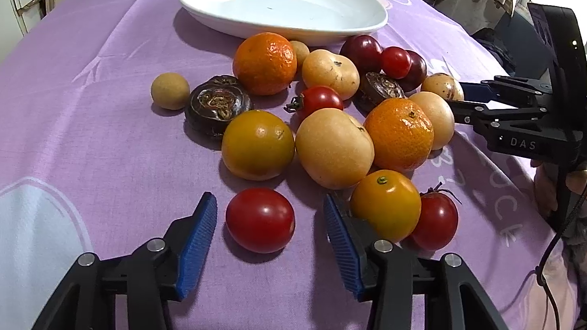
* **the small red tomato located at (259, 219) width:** 1.2 inches
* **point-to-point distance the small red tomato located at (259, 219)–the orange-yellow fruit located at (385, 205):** 2.1 inches
